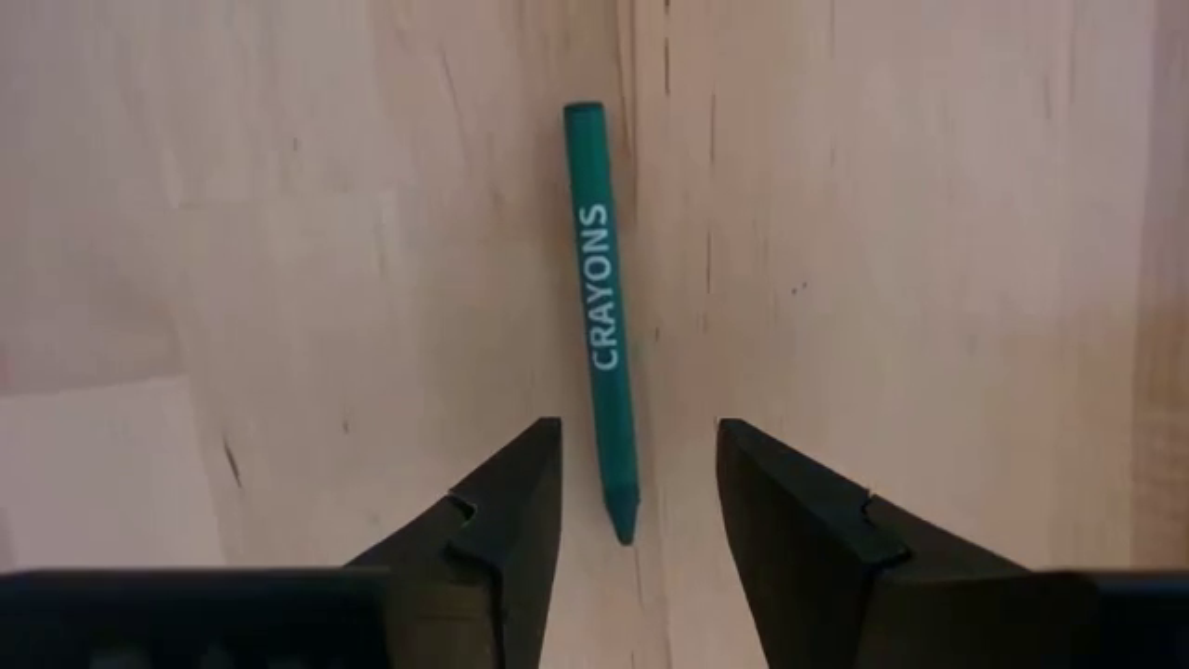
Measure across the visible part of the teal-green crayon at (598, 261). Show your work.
Physical span: about 8.9 cm
Edge pixels: (582, 102), (627, 546)
Span in pixels = sqrt((627 - 582)^2 + (546 - 102)^2) = 446 px
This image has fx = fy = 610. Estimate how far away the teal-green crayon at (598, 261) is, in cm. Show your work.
Depth = focal length * physical span / span in pixels = 610 * 8.9 / 446 = 12.2 cm
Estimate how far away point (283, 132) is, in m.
0.113
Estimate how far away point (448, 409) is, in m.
0.123
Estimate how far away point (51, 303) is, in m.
0.114
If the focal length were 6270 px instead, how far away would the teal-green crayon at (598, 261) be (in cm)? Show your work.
Depth = focal length * physical span / span in pixels = 6270 * 8.9 / 446 = 125.1 cm
